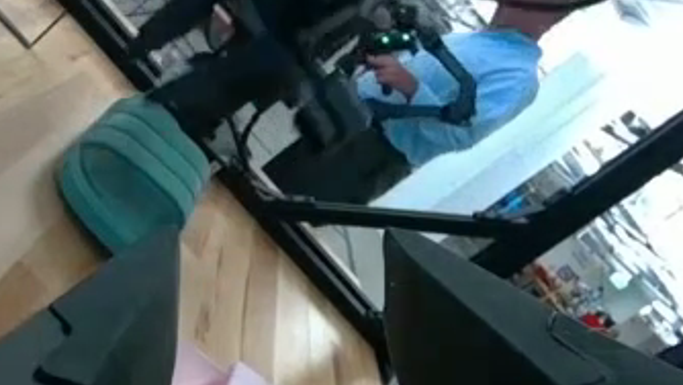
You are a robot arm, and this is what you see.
The camera is separated from the point at (x=1, y=123) by 15.5 inches.
The point at (x=101, y=291) and the point at (x=256, y=37) differ in depth, and the closer of them is the point at (x=101, y=291).
When the point at (x=322, y=101) and the point at (x=281, y=285) are compared by camera distance, the farther is the point at (x=281, y=285).
Along the camera's viewing axis, the point at (x=371, y=5) is 15.9 inches out.
Measured from the camera, the point at (x=46, y=125) is 17.5 inches away.
The vector from the point at (x=371, y=5) to the point at (x=1, y=123) has a length of 9.7 inches.
